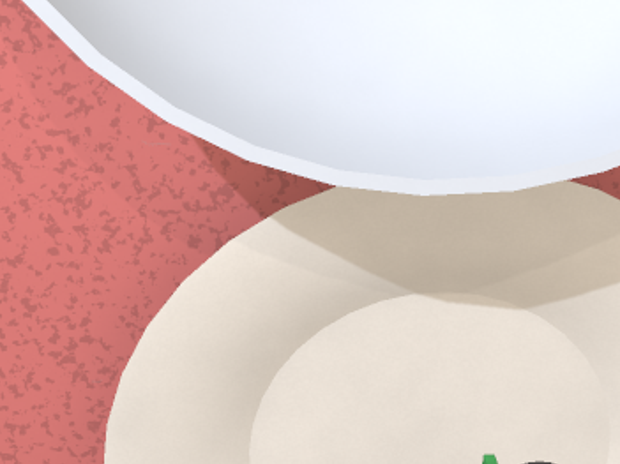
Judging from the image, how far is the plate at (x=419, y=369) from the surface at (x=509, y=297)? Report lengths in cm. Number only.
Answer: 2.8
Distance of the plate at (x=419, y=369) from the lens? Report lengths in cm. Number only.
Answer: 24.5
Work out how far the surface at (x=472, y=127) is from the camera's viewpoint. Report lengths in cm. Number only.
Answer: 19.0
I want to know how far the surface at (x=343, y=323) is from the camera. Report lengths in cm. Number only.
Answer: 23.8
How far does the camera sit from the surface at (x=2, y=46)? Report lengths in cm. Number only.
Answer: 21.0
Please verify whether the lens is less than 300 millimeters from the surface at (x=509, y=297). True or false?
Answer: True
